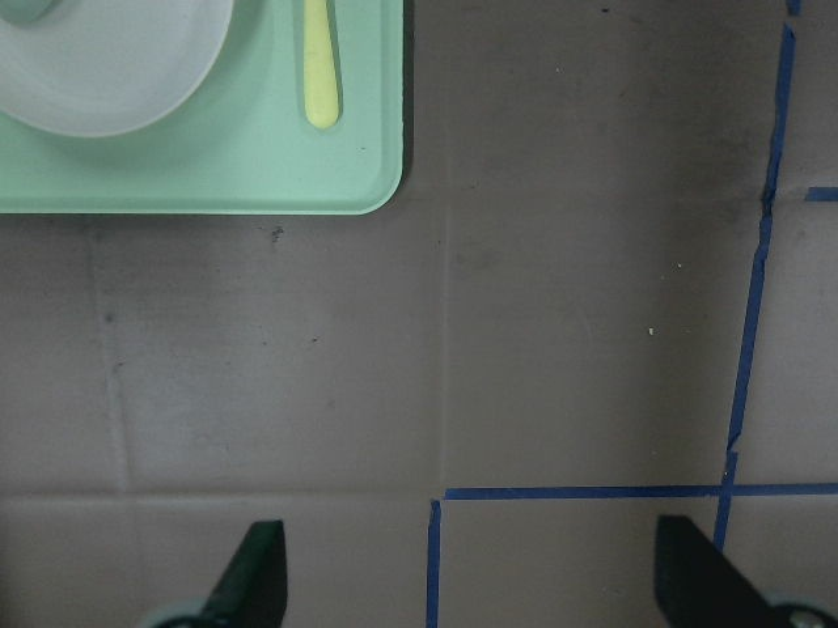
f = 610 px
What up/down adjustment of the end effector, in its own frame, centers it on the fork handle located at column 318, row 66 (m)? In the end effector's frame, the vertical correction needed to align with the fork handle located at column 318, row 66 is 0.200 metres up.
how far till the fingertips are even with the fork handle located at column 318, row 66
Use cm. Depth-wise, along the approach, the fork handle located at column 318, row 66 lies in front of the fingers by 26.0 centimetres.
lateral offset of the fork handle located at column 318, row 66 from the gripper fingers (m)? Measured sideways from the fingers, the position of the fork handle located at column 318, row 66 is 0.081 metres to the left.
